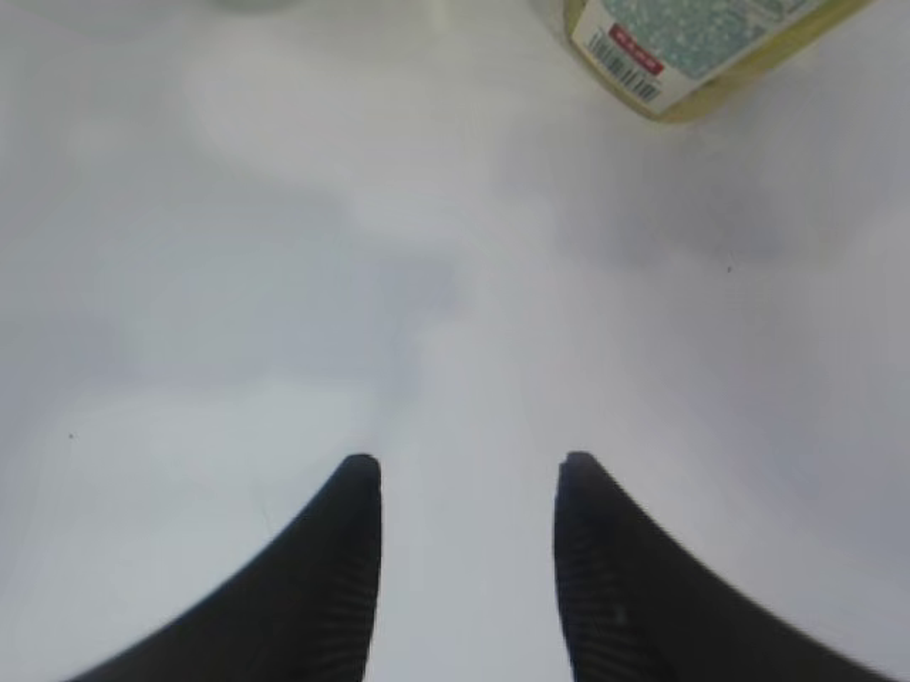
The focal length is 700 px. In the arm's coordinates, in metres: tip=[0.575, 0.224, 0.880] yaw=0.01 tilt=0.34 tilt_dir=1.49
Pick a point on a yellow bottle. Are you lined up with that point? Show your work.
Yellow bottle: pixel (671, 57)
Spot straight below the gripper: (452, 402)
Gap right in the picture ≈ 0.055 m
Gap up in the picture ≈ 0.096 m
Picture right, in the arm's axes = (cos(yaw), sin(yaw)) = (cos(0.01), sin(0.01)) = (1.000, 0.010)
Picture up, in the arm's axes = (-sin(yaw), cos(yaw)) = (-0.010, 1.000)
Move = gap right × picture right + gap up × picture up = 0.055 × (1.000, 0.010) + 0.096 × (-0.010, 1.000) = (0.054, 0.097) m
Target = tip + move = (0.575, 0.224) + (0.054, 0.097) = (0.629, 0.321) m
Length of the move = √(0.054² + 0.097²) = 0.111 m
Lined up (within 0.02 m)? 0.111 ≥ 0.02, so no
